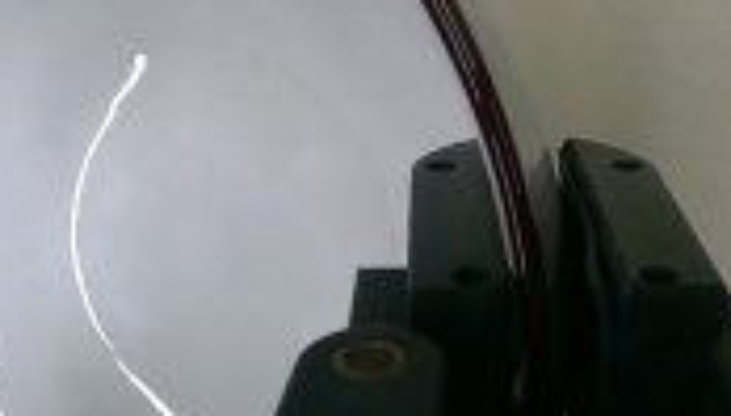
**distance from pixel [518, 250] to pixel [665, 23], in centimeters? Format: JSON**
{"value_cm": 9.6}

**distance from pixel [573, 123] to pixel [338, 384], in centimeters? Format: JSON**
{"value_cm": 11.8}

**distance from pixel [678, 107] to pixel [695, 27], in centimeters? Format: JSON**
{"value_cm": 1.5}

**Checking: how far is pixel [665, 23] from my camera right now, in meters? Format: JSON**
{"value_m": 0.168}

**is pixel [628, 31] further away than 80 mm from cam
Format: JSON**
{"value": true}

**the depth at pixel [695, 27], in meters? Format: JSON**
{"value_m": 0.167}

